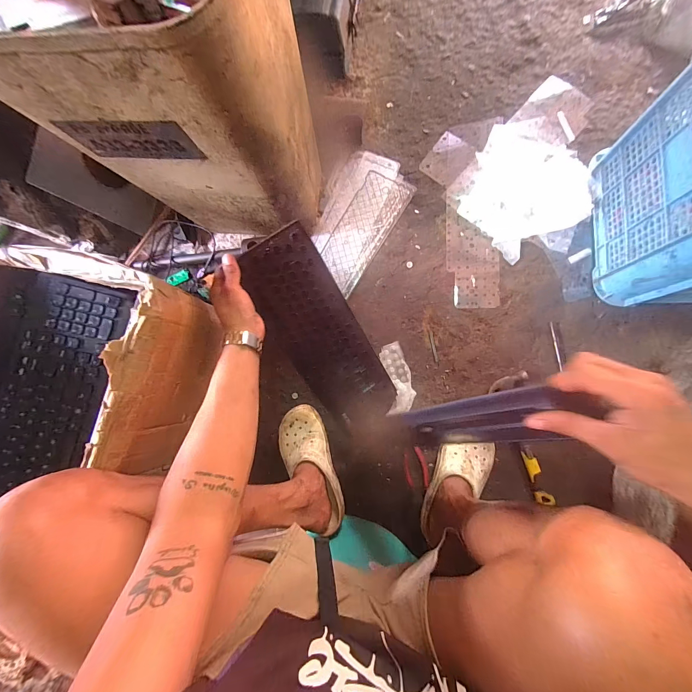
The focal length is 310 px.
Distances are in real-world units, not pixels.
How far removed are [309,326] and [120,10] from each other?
415 millimetres

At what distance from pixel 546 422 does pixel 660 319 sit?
60.8cm

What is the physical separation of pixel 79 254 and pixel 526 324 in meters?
0.815

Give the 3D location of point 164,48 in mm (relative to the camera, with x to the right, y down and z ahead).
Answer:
(-160, -262, 272)

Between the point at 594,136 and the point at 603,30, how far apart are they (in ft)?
0.757

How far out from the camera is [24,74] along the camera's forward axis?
31.6 centimetres

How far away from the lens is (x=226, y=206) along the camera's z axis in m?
0.599

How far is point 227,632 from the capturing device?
34.3 centimetres

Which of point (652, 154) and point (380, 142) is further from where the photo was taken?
point (380, 142)

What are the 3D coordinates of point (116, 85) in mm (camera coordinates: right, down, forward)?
(-239, -271, 321)

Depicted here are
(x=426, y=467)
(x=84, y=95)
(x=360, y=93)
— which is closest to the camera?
(x=84, y=95)

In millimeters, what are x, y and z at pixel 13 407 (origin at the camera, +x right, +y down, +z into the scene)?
(-510, 94, 474)

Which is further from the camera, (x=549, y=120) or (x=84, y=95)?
(x=549, y=120)

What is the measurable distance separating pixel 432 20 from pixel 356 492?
3.662 feet

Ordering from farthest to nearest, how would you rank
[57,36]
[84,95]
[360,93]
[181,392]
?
[360,93]
[181,392]
[84,95]
[57,36]

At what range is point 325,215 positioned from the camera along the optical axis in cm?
74.7

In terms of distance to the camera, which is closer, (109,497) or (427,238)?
(109,497)

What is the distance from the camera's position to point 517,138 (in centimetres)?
70.0

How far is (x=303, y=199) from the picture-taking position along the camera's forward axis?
24.06 inches

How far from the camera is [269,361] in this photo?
0.722 metres

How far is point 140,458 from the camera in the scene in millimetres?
426

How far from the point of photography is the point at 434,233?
0.727m

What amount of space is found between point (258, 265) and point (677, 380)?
2.568 ft
